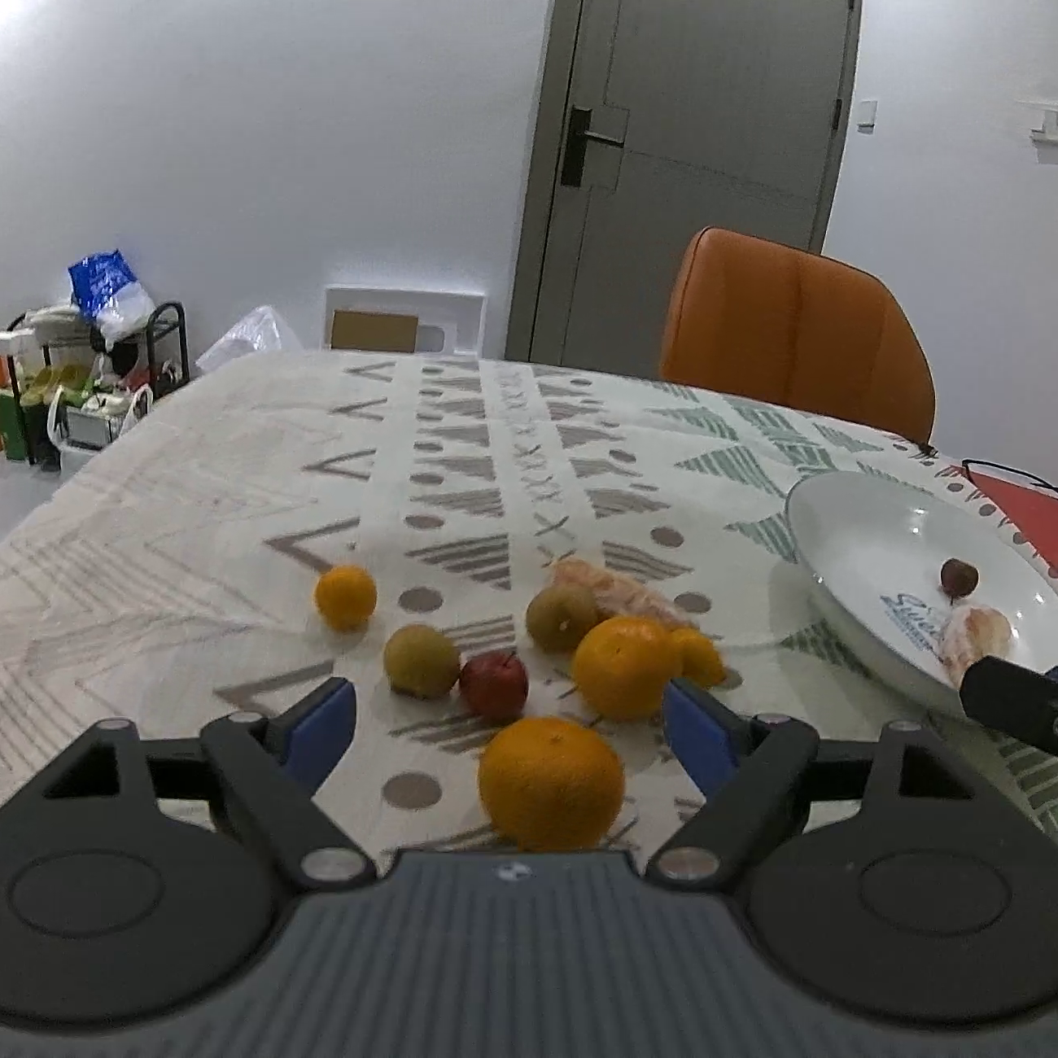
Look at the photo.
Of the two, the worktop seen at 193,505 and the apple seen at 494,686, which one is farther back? the worktop
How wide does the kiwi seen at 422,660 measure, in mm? roughly 28 mm
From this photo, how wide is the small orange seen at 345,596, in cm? roughly 2.6 cm
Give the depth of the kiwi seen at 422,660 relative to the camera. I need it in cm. roughly 20.7 cm
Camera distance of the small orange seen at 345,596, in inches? roughly 9.1 in
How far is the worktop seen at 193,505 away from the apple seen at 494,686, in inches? roughly 7.6 in
